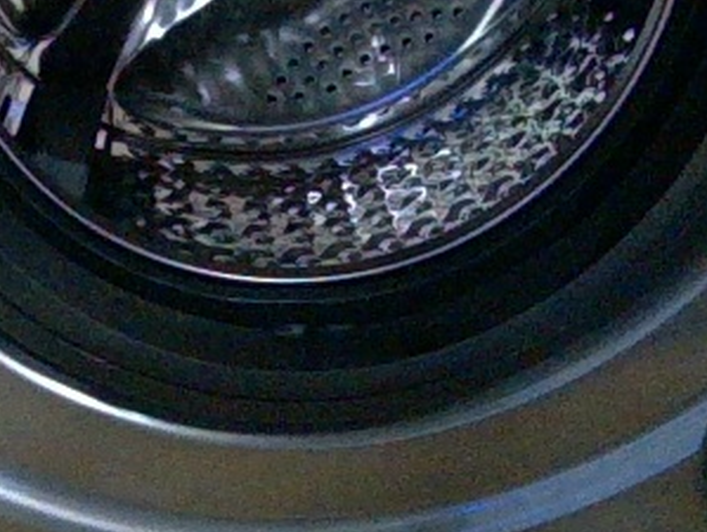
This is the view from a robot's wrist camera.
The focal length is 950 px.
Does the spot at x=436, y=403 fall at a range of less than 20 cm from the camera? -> No
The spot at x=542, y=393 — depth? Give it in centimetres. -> 45 cm
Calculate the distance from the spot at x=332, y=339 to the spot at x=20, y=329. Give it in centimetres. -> 15 cm
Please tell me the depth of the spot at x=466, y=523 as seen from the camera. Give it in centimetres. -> 49 cm
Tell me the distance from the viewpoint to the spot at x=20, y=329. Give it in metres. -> 0.41 m
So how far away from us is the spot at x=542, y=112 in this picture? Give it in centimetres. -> 53 cm
